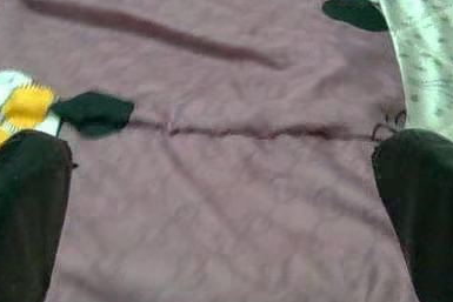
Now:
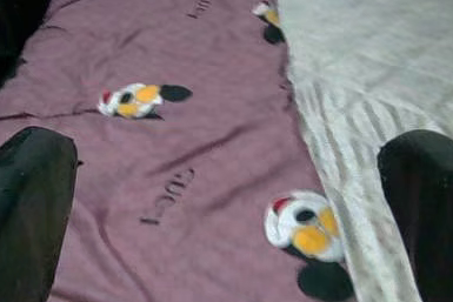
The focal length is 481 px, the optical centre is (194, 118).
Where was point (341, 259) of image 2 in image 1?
[376, 2]
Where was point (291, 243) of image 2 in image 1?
out of view
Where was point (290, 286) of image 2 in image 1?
[313, 11]
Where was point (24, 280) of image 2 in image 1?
on the gripper
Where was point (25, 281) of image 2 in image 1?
on the gripper
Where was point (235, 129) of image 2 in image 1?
out of view
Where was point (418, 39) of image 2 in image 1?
out of view
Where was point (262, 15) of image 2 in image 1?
out of view
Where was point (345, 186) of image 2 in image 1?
out of view
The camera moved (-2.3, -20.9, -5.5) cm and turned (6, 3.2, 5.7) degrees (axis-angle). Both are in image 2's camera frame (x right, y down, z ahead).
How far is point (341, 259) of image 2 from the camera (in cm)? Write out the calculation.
Same point in image 1: (376, 2)
Lens distortion: small
Corrected for the turn = (376, 2) rotated by (-6, -3.2, -5.7) degrees = (333, 40)
Parallax in y = 40 - 259 = -219 px
Pixels from centre = 40 - 118 = -78 px
Depth = (focal length × move down - pixels from centre × move ahead) / parallax = (481 × (-20.9) - (-78) × (-5.5)) / (-219) = (-10052.9 - 429) / (-219) = -10481.9 / (-219) = 47.9 cm
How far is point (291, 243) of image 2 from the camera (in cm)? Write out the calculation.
Same point in image 1: out of view, so can't triangulate
Depth by eye ≈ 49.0 cm
